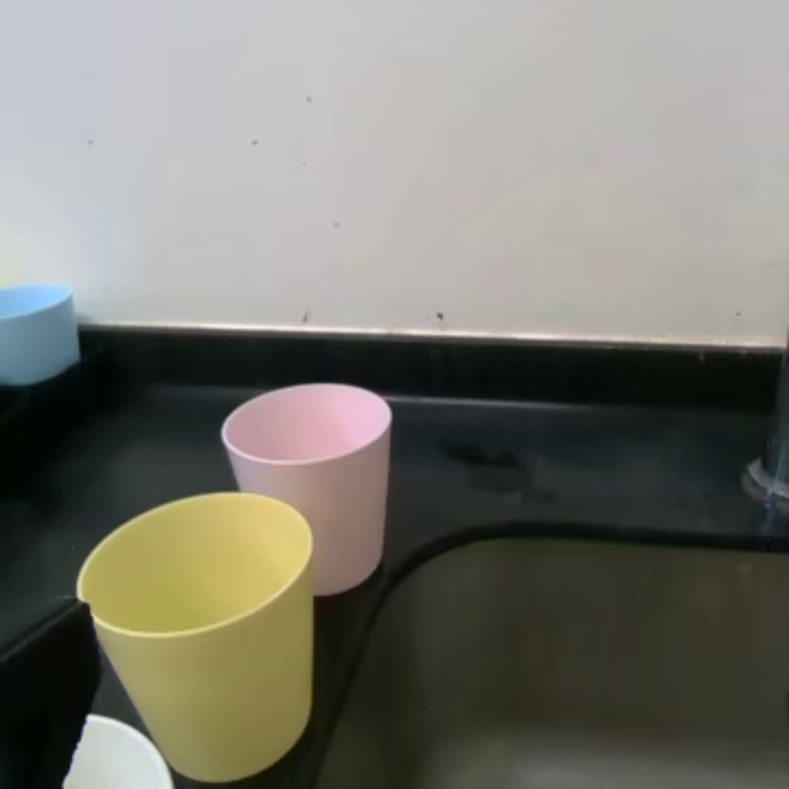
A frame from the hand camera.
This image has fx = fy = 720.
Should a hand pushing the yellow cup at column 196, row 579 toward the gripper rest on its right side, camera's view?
no
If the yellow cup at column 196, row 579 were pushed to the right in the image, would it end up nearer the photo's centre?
yes
